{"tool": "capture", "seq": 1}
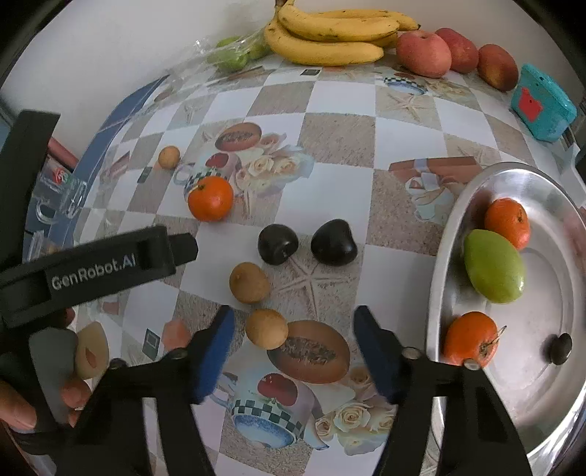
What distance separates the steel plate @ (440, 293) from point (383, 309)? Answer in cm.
Estimated: 4.2 centimetres.
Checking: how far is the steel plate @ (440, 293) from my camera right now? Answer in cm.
9.4 centimetres from the camera.
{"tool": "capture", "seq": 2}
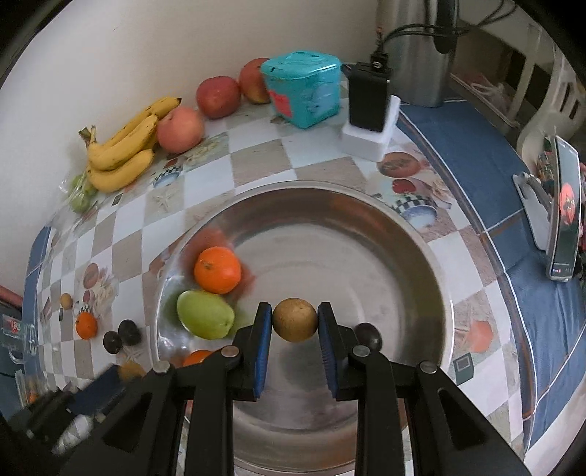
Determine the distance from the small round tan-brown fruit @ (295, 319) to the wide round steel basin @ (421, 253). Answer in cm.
The distance is about 10.3 centimetres.
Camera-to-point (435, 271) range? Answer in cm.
It's roughly 13.6 centimetres from the lens.
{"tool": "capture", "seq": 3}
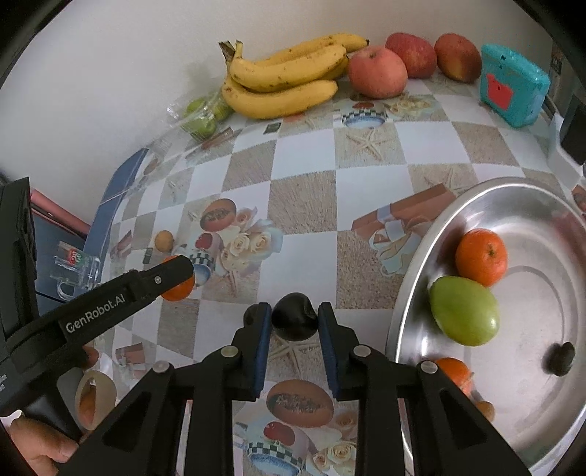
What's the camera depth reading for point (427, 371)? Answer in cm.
Depth: 6.3 centimetres.
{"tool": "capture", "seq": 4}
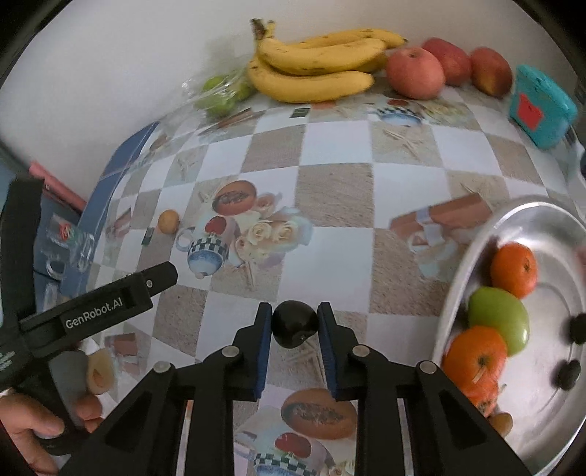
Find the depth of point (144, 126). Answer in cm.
45.2 centimetres.
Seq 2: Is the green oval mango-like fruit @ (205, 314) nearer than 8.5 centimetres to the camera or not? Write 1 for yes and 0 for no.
0
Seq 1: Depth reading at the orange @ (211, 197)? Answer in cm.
Estimated at 15.4 centimetres.
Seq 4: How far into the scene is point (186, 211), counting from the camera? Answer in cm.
Depth: 23.5 centimetres.
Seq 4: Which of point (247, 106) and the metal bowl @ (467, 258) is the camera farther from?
Point (247, 106), it's more distant.
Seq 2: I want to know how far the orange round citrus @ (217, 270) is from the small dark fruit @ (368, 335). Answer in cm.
About 12.3 centimetres, straight-line.
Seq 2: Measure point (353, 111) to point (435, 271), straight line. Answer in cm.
16.8 centimetres or so.
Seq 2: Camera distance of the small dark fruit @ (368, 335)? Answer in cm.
It's about 14.3 centimetres away.
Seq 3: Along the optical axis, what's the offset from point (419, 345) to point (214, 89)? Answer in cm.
20.9 centimetres behind.
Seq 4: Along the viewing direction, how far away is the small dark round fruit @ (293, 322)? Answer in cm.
11.5 centimetres.
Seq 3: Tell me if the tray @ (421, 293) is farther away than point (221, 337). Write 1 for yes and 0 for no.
0
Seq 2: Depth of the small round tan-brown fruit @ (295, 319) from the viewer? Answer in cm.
Close to 11.4 centimetres.
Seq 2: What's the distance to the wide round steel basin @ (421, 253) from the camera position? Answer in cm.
14.4 centimetres.
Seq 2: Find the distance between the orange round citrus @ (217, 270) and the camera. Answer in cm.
Looks like 17.0 centimetres.
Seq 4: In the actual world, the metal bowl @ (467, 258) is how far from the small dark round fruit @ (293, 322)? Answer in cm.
About 10.7 centimetres.
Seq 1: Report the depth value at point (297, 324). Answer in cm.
I'd estimate 13.9 centimetres.
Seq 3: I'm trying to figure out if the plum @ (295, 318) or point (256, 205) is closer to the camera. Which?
I'd say the plum @ (295, 318).
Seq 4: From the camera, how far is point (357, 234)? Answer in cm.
About 16.1 centimetres.
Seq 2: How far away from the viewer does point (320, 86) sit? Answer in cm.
20.5 centimetres from the camera.
